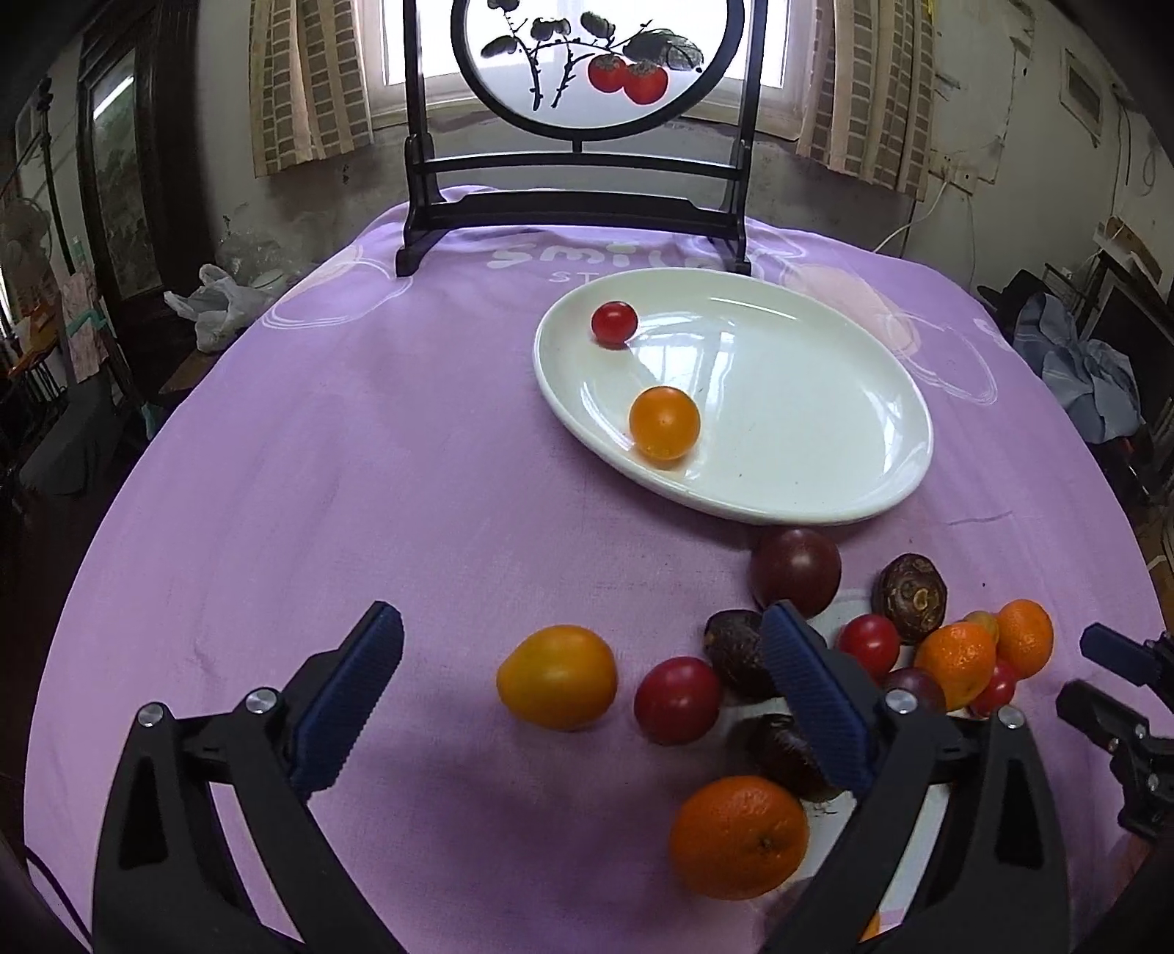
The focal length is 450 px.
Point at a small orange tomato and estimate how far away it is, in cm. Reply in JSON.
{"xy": [665, 424], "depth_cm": 20.9}
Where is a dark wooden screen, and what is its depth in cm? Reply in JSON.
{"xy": [580, 147], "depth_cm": 36.8}
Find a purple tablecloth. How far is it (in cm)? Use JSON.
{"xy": [367, 441], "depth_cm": 23.7}
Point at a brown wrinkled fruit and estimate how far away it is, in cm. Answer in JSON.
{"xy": [912, 599], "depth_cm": 16.1}
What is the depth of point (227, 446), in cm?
22.8
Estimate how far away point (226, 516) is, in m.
0.197
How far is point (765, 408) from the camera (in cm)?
26.2
